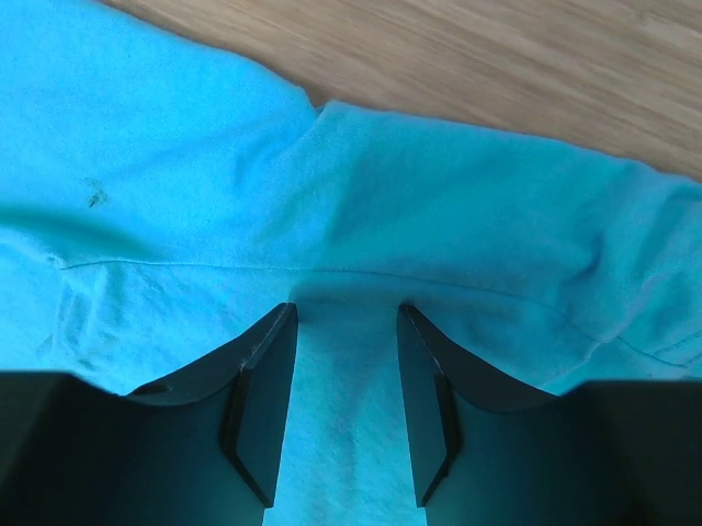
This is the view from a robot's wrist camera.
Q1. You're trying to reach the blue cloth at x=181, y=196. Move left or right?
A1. left

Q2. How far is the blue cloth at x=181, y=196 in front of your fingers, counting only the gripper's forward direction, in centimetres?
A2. 3.6 cm

